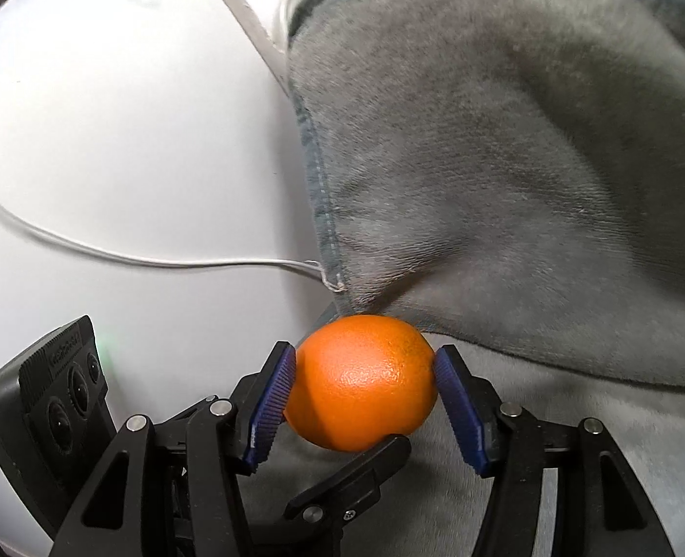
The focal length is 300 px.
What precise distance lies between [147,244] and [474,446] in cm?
18.6

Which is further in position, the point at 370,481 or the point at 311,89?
the point at 311,89

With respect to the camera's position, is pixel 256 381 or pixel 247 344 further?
pixel 247 344

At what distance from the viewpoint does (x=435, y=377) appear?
114 millimetres

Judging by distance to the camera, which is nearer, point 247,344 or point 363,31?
point 363,31

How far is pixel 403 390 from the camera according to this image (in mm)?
108

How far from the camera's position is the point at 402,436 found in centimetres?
10.3

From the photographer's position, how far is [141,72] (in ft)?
0.372

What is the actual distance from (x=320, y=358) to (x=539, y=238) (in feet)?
0.346

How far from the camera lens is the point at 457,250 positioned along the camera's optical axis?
0.137 metres

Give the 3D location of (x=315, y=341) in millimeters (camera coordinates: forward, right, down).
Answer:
(126, -12, 27)

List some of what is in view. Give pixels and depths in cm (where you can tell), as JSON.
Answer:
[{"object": "grey towel", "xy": [530, 161], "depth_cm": 9.1}, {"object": "white cable", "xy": [116, 254]}, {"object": "orange", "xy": [360, 385], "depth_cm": 10.8}]

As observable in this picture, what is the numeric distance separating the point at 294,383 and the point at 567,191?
5.30 inches

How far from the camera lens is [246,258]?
7.82 inches

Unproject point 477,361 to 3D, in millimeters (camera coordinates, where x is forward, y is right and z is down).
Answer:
(158, 78, 49)

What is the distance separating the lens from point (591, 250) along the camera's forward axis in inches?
3.59

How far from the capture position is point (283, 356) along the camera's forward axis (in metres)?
0.109

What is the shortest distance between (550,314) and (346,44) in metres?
0.153
